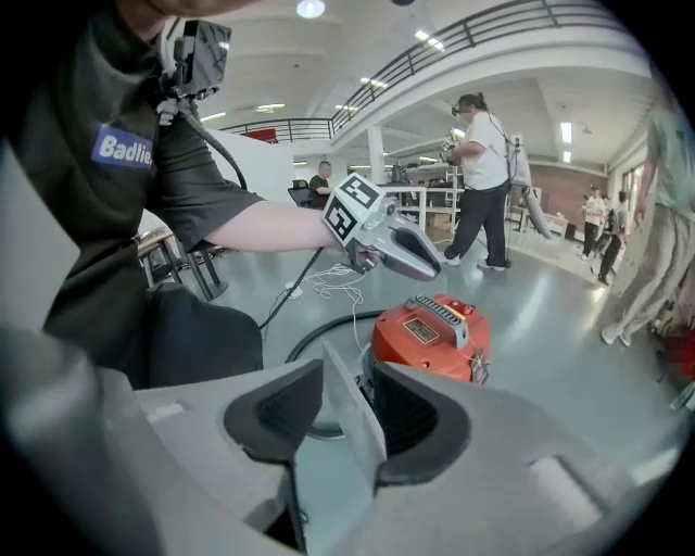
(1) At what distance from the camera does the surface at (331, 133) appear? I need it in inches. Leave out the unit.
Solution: 174.0
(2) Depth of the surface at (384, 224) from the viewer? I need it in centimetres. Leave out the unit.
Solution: 25.7
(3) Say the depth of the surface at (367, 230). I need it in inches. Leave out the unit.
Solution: 9.7
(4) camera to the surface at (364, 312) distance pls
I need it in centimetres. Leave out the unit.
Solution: 92.5
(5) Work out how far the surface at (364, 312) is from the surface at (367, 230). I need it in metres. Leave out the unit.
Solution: 0.730
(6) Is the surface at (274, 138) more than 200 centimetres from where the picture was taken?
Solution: Yes.
